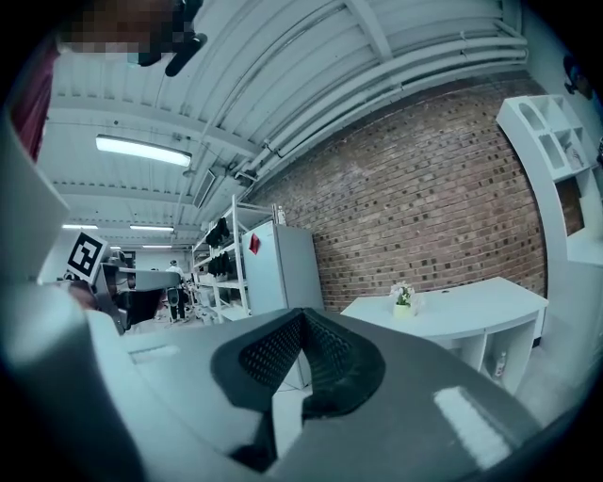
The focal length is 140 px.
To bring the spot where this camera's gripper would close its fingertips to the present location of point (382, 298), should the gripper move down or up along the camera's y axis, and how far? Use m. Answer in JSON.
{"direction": "down", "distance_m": 0.423}

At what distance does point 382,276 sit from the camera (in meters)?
1.072

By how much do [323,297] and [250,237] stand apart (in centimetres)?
96.2

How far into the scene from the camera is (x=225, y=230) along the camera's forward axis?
1512mm

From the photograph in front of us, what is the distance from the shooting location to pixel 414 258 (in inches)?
36.24

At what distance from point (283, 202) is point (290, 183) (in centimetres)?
28.0

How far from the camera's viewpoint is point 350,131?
1251 millimetres

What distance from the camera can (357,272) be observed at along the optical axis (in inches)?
47.70

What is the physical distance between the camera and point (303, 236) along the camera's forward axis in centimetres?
136.2

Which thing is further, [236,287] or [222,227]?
[222,227]

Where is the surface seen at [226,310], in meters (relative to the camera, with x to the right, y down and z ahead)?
(-1.103, 1.031, 1.780)

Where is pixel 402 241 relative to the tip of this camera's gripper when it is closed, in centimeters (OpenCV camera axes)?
(78.4, -3.2, 87.3)

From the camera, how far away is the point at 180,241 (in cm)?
444.2

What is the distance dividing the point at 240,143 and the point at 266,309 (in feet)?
6.336

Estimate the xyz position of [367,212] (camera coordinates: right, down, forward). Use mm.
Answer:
(563, -231, 1165)

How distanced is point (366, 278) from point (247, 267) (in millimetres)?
1088

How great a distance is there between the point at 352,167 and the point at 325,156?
37.8 centimetres

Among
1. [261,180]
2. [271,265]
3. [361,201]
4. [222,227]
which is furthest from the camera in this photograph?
[261,180]

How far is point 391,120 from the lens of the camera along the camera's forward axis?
97.4 cm

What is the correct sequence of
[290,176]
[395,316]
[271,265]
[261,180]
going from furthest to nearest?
[261,180]
[290,176]
[271,265]
[395,316]

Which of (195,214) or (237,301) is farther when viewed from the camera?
(195,214)

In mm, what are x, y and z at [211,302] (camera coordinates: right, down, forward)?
(-1548, 1082, 2043)

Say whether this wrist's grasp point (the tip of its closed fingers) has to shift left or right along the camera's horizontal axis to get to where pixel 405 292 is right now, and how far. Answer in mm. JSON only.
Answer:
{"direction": "right", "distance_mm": 544}

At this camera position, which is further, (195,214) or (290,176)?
(195,214)

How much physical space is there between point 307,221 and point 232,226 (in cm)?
109.7

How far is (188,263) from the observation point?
201.88 inches

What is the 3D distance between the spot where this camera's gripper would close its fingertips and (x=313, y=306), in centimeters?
125.5
